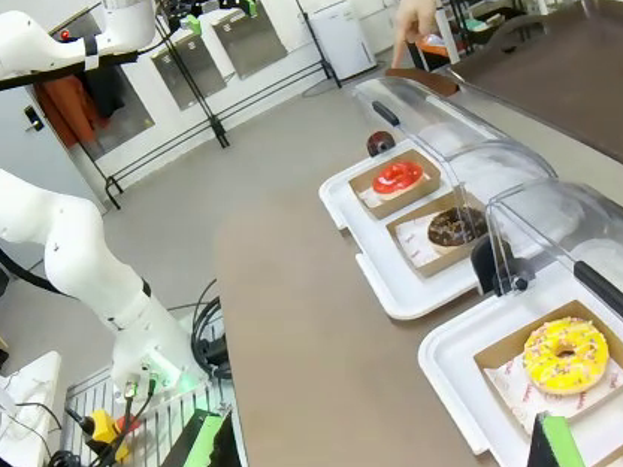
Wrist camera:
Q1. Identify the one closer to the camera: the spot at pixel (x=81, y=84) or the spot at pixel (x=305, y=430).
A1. Going with the spot at pixel (x=305, y=430).

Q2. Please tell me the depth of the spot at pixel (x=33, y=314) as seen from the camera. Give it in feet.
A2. 10.9 feet or so.

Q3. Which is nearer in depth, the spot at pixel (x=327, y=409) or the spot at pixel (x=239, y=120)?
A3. The nearer one is the spot at pixel (x=327, y=409).

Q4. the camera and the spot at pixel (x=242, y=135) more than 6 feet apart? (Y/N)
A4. Y

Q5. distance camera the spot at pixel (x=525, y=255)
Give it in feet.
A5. The camera is 2.2 feet from the spot at pixel (x=525, y=255).

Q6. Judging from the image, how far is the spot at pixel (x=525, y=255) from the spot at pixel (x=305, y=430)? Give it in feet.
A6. It's about 1.2 feet.

